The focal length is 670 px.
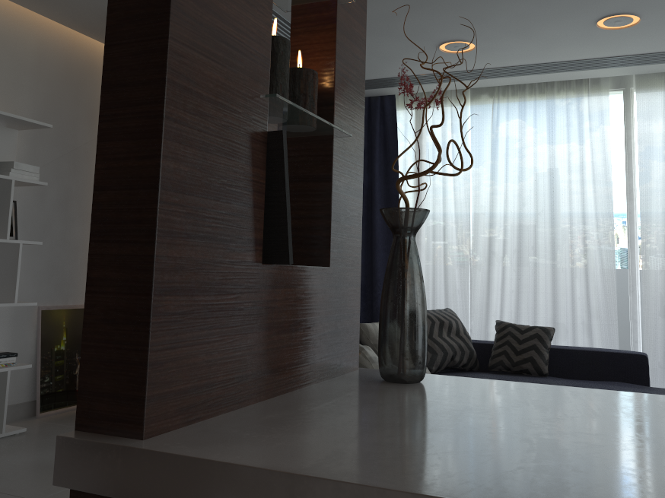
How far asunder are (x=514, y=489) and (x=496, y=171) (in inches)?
199

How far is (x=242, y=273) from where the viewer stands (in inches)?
41.0

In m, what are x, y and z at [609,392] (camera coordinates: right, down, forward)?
(0.52, 0.27, 1.30)

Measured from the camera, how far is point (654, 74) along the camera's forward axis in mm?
5089

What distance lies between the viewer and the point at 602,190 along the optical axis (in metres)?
5.27

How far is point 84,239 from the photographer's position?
15.6 feet

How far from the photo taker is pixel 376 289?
5.86 meters

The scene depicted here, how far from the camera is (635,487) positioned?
2.34ft

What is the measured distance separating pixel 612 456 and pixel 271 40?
2.60 ft

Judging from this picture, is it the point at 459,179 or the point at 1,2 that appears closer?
the point at 1,2

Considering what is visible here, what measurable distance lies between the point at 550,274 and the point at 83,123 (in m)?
3.72

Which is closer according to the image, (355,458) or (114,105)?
(355,458)

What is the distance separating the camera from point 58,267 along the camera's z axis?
4558 mm

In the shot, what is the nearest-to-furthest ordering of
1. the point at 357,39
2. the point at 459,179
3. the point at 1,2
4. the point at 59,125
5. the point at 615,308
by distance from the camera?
the point at 357,39
the point at 1,2
the point at 59,125
the point at 615,308
the point at 459,179

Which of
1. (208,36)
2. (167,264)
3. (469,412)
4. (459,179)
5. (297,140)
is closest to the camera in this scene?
(167,264)

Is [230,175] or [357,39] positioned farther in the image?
[357,39]

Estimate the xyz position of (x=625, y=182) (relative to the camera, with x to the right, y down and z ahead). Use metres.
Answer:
(2.30, -0.53, 5.27)

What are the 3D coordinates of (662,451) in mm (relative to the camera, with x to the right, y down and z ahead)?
(409, 250, 867)

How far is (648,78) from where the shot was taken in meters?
5.10

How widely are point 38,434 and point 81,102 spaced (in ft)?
7.28

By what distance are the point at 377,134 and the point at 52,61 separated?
2743 mm

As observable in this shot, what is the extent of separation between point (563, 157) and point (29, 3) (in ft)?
13.3

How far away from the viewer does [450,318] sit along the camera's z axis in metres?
4.86
